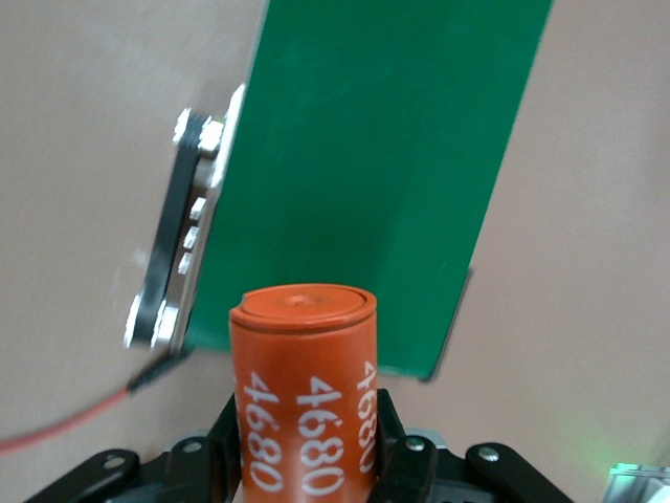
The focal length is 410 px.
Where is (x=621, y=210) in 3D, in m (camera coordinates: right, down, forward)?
(0.257, -0.042, 0.365)

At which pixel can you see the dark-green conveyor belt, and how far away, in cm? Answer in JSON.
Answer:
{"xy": [377, 157], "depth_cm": 21.5}

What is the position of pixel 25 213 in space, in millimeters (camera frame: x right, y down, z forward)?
(-183, -25, 235)

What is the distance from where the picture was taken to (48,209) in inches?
9.36

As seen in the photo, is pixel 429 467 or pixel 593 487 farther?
pixel 593 487

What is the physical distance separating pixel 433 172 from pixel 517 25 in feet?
0.298

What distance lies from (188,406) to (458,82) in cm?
27.1

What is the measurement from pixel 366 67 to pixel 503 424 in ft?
1.097

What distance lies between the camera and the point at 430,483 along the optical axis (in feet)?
0.312

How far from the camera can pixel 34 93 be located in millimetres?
225

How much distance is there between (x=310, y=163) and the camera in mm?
207

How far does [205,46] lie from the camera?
245mm

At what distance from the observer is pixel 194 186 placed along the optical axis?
218mm

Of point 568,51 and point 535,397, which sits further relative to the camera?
point 535,397

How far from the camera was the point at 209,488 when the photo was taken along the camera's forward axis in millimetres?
91

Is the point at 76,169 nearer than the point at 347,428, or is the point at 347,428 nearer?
the point at 347,428

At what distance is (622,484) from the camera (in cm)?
44.4

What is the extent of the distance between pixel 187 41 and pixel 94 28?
0.162 ft
